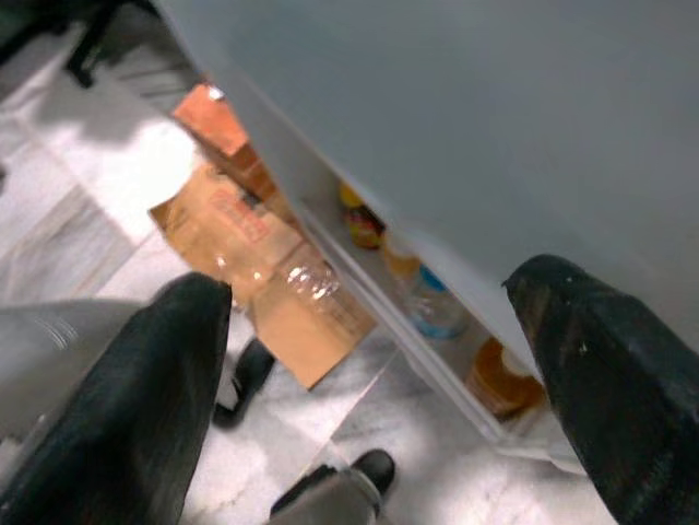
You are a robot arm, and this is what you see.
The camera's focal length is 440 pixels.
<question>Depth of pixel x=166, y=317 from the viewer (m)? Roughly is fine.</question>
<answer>0.08</answer>
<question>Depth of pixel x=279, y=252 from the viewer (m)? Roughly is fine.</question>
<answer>0.89</answer>
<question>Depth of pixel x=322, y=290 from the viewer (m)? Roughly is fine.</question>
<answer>0.83</answer>
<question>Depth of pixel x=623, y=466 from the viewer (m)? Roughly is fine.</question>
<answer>0.07</answer>
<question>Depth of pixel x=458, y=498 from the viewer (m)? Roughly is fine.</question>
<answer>0.67</answer>
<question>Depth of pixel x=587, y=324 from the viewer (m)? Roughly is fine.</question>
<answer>0.07</answer>
